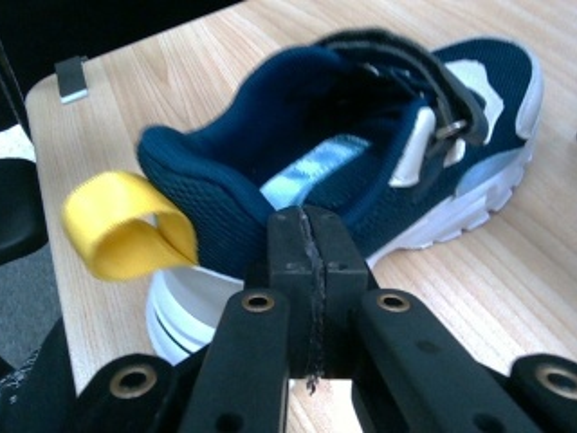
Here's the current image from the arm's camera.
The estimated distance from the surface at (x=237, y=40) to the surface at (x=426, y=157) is 0.222 m.
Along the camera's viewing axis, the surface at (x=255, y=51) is 0.292 m out.
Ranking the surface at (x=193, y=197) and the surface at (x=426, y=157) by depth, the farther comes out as the surface at (x=426, y=157).
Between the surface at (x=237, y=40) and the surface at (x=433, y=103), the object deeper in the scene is the surface at (x=237, y=40).
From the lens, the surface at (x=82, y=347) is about 0.179 m away.
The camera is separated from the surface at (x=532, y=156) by 0.218 m.
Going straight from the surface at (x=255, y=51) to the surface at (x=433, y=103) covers 0.201 m.
